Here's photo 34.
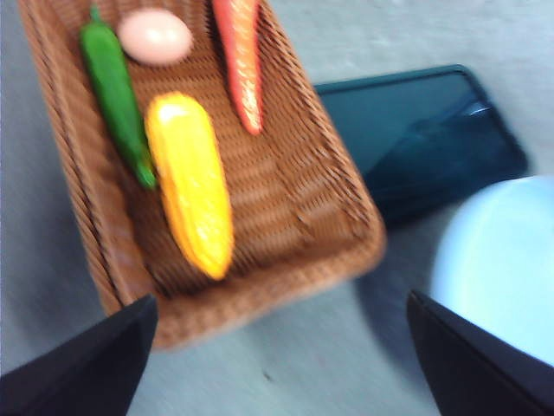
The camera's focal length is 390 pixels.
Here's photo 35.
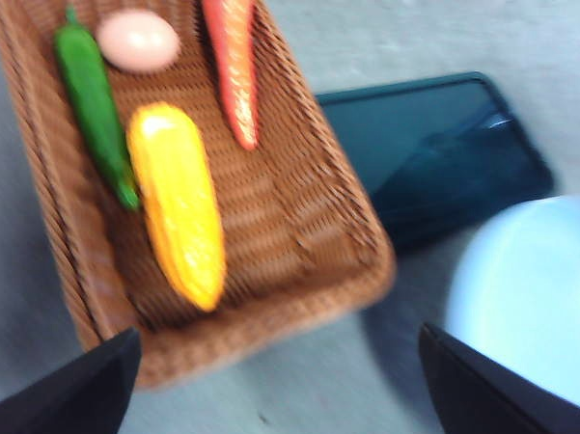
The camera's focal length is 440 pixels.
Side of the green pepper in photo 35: left.
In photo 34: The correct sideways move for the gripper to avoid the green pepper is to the right.
